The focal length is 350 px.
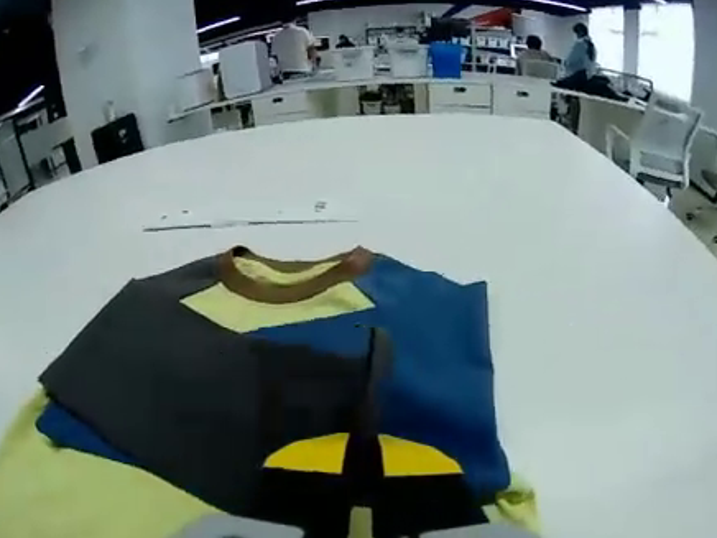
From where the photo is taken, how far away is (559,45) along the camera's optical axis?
394.2 centimetres

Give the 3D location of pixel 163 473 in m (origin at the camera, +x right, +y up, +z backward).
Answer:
(-0.105, -0.110, -0.142)

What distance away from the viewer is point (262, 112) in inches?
82.52

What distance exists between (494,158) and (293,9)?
6.35 m

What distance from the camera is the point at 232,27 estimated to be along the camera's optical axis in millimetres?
4893

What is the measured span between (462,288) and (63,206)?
0.97m

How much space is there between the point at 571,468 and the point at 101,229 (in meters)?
0.65

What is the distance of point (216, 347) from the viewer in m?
0.22

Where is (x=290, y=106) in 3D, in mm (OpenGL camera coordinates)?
(-446, 1073, -2074)

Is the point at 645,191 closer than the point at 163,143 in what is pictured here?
Yes

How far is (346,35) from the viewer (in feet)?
17.38

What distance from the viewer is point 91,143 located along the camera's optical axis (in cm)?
223.4

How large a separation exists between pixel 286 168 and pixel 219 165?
0.18 m

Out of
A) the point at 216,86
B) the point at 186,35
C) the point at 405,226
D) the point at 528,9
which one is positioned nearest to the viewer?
the point at 405,226

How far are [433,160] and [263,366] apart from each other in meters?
0.42

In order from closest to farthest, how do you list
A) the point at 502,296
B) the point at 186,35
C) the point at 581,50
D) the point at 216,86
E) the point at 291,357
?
the point at 291,357
the point at 502,296
the point at 216,86
the point at 186,35
the point at 581,50

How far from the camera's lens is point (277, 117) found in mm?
2114

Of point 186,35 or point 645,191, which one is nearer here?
point 645,191

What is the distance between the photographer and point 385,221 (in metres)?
0.36

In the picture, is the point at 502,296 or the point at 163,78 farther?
the point at 163,78

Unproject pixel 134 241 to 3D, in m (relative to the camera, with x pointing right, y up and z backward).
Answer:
(-0.302, 0.039, -0.397)

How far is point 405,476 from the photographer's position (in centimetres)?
7.8

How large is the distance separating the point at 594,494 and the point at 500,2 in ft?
23.10
